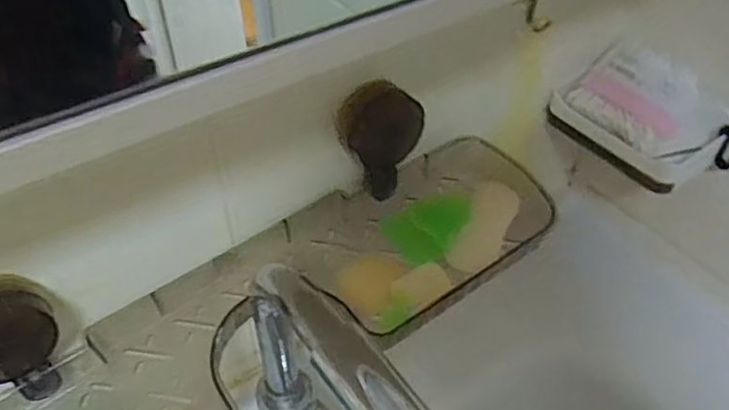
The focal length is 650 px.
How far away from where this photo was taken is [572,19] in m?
0.585

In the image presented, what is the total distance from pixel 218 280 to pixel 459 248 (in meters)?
0.172

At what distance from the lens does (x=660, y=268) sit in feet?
2.189

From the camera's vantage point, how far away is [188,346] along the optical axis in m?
0.429

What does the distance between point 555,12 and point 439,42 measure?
0.138 meters

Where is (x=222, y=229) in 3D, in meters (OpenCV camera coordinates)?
(-0.096, 0.017, 0.438)

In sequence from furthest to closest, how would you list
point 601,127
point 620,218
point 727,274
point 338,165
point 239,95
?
point 620,218 → point 727,274 → point 601,127 → point 338,165 → point 239,95

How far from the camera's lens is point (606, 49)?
0.555 m

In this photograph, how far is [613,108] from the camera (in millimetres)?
542

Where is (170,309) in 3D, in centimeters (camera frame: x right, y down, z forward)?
(-13.2, 7.1, 44.2)

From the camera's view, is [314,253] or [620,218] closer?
[314,253]

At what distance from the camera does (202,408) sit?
1.336 ft

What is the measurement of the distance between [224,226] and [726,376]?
52.5 centimetres

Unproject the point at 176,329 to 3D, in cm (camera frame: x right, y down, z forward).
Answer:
(-12.6, 8.3, 43.5)

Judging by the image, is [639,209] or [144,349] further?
[639,209]

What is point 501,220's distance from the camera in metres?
0.487

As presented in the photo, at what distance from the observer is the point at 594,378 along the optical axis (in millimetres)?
602

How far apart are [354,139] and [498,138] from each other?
0.557 feet

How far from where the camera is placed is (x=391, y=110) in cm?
44.4

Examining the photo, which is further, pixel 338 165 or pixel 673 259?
pixel 673 259

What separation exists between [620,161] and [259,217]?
31.2cm

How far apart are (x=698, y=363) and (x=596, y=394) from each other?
14.9cm

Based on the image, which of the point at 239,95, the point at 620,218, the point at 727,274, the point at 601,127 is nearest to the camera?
the point at 239,95
